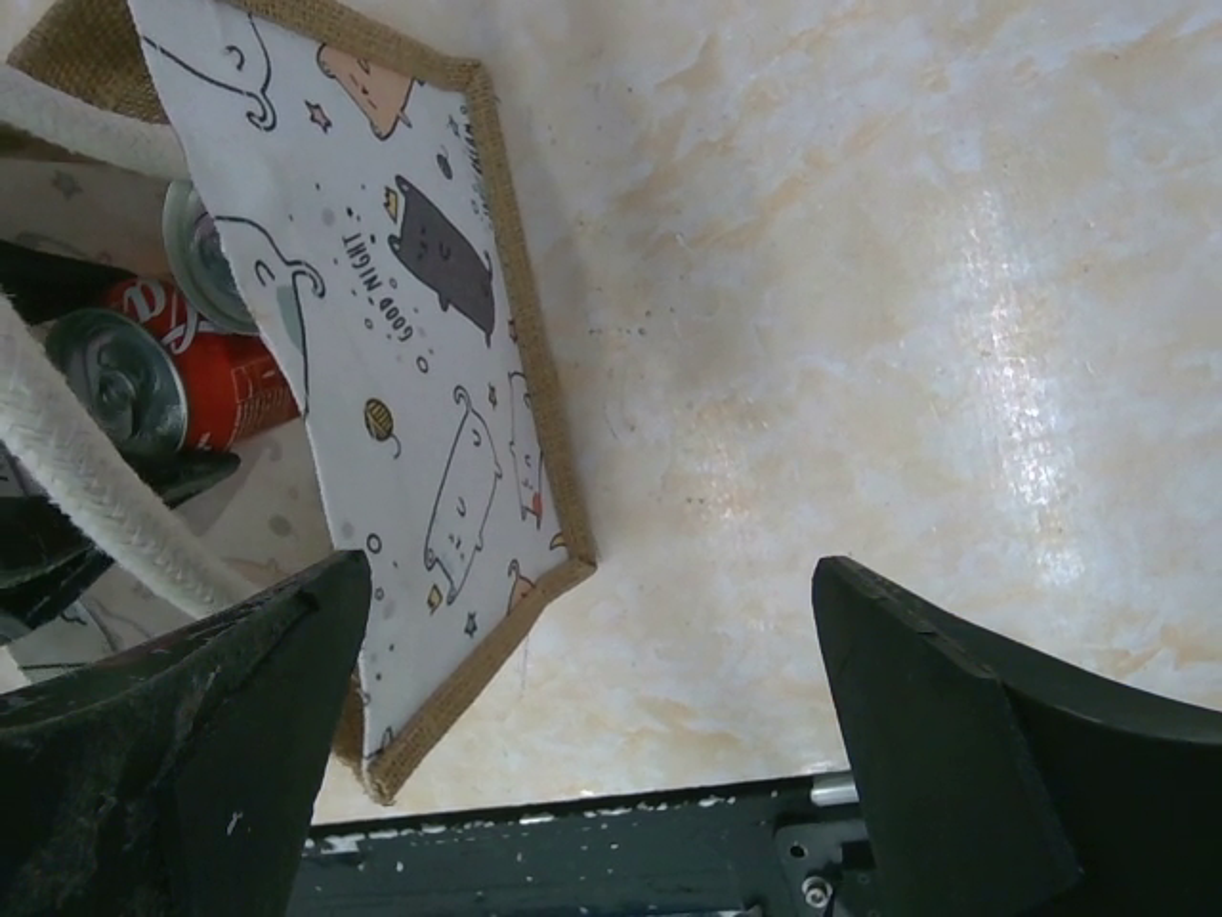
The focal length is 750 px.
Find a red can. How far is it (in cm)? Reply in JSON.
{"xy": [235, 390], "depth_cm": 25.6}
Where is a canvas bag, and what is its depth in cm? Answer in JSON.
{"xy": [434, 421], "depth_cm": 23.6}
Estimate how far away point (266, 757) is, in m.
0.10
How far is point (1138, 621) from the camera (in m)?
0.29
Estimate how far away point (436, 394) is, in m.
0.24
